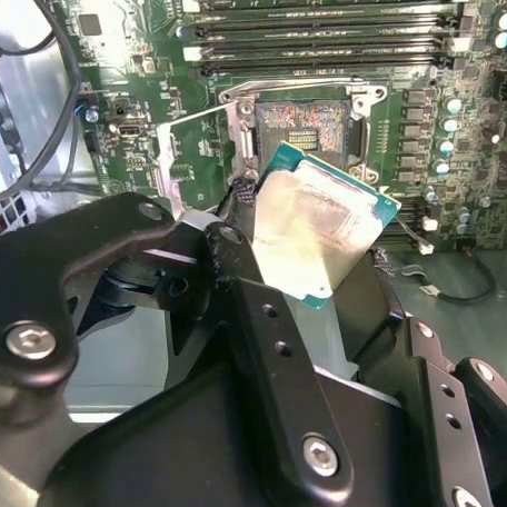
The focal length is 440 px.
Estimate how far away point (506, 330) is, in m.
0.27
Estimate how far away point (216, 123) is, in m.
0.28
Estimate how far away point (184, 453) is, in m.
0.06
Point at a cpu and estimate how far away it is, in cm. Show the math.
Pixel: (315, 235)
Endpoints: (256, 201), (362, 257)
Size in the image = sqrt((362 - 256)^2 + (257 - 201)^2) = 120 px
Actual size: about 4.1 cm
Distance from the camera = focal length * actual size / size in the image = 440 * 4.1 / 120 = 15.0 cm
